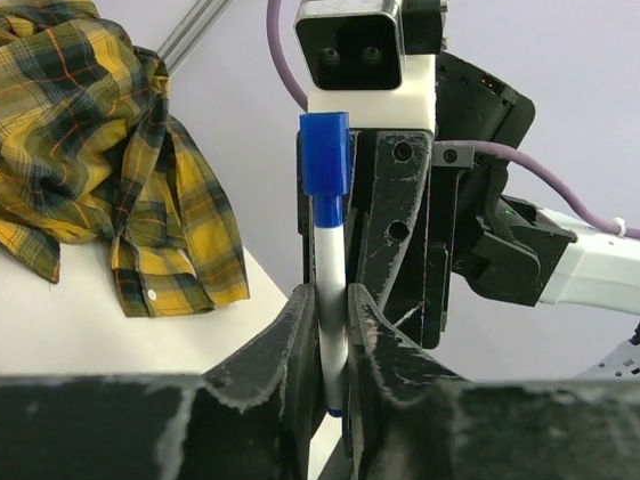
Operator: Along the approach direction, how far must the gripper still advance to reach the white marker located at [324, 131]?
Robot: around 2.3 cm
